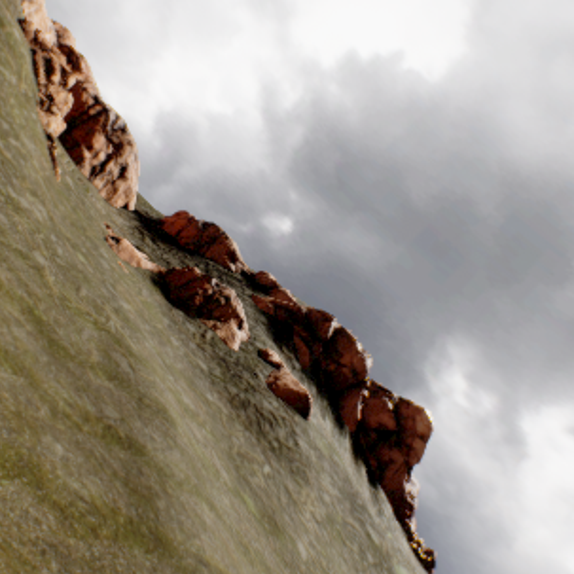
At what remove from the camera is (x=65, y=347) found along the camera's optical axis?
15.5m

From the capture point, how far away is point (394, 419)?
50648 millimetres

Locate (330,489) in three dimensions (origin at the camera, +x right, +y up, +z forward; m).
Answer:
(1.92, -9.48, 29.33)

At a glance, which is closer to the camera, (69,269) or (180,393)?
(69,269)

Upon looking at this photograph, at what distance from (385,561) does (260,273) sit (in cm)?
2433

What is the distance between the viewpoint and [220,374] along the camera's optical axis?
2964cm

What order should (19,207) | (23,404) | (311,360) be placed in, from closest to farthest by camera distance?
1. (23,404)
2. (19,207)
3. (311,360)

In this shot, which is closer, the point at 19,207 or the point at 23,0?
the point at 19,207

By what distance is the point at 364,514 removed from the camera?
31673 mm

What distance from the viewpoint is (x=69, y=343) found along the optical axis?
623 inches

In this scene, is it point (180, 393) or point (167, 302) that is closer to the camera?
point (180, 393)

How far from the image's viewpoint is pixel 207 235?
48.5 m

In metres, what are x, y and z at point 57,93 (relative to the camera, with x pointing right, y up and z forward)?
(-13.64, 11.46, 34.44)

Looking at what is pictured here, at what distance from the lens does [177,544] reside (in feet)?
39.1

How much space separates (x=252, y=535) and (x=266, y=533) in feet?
6.34

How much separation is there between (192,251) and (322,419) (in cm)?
1682

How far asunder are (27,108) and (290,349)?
2200 centimetres

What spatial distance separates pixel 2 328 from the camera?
12.9 m

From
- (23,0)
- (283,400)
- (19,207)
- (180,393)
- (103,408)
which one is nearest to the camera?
(103,408)

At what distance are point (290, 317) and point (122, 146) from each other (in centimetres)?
1760

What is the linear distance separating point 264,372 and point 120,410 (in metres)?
18.5

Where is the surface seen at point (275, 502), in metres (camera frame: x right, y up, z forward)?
(-0.52, -7.91, 22.86)

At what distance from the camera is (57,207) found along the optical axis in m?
26.1
